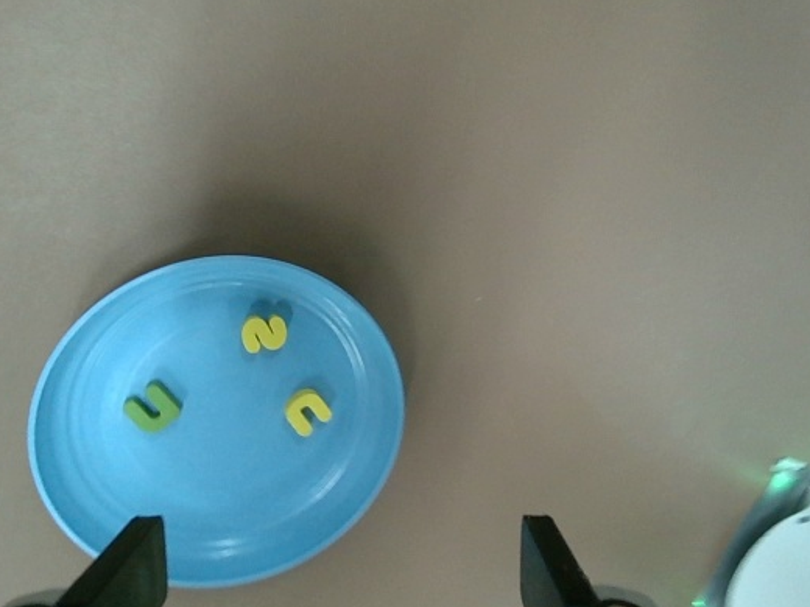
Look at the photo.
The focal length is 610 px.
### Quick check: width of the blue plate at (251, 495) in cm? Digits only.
19.6

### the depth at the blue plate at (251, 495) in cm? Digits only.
36.0

